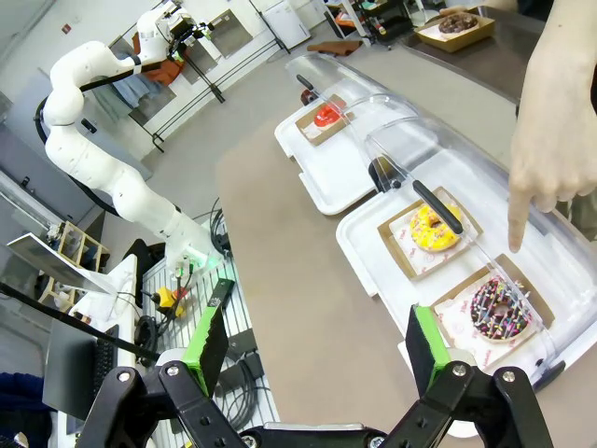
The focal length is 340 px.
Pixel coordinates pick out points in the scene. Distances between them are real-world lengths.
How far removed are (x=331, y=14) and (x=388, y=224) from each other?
12.767 ft

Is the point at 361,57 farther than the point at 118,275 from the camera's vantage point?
Yes

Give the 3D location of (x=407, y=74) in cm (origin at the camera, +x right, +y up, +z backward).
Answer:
(87.8, 127.6, -244.4)

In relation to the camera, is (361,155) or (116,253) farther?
(116,253)

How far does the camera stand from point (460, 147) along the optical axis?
573 mm

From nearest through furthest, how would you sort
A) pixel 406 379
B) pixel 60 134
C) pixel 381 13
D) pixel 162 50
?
pixel 406 379 < pixel 60 134 < pixel 162 50 < pixel 381 13

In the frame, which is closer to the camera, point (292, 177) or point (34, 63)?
point (292, 177)

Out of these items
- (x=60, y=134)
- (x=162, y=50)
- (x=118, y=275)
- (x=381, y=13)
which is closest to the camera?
(x=60, y=134)

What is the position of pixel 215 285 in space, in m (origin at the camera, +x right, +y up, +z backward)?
(-0.258, -0.164, -1.010)

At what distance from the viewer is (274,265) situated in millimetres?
730

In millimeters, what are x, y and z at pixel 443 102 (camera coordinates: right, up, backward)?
(987, 883, -2047)

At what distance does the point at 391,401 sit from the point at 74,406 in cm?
95.7

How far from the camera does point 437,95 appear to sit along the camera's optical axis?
2119 millimetres

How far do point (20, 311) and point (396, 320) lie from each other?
9.743 feet

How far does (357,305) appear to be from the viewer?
57.4cm

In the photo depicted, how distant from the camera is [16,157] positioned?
3.428 meters

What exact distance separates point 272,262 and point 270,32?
441.7cm

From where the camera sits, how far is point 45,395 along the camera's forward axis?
0.714m

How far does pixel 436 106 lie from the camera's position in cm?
206.2

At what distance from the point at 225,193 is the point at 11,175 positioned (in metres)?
4.654

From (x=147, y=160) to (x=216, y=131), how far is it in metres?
1.478

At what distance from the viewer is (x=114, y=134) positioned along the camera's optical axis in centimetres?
400.9

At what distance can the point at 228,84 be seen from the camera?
4.339 metres
